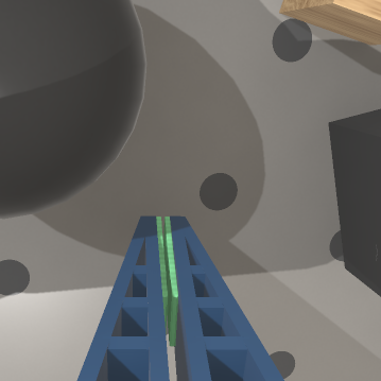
The picture puts the point at <313, 133> at a depth of 6.0 inches.
Relative to the camera, the point at <318, 201> sits at a depth of 6.3 inches.
The point at <369, 64> is at a depth of 5.9 inches.
The point at <313, 133> lies at a distance from the point at <344, 57> of about 0.9 inches.
Straight-line distance, the point at <260, 293> to the point at <340, 64>: 2.9 inches.
The point at <270, 267> appears at a camera distance of 6.4 inches.
As the crow flies, the point at <318, 201> to the point at <369, 64> is 1.7 inches.
